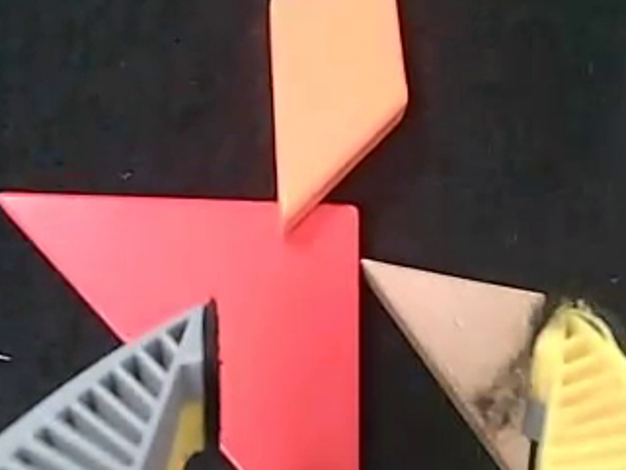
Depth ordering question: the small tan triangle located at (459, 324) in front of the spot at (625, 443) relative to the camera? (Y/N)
N
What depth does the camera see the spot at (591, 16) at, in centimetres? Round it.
Around 19 centimeters
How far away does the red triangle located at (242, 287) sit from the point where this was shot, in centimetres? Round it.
Around 17 centimeters
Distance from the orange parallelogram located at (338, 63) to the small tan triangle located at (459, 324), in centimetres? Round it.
Around 6 centimeters
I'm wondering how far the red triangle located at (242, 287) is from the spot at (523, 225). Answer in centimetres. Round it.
Around 6 centimeters
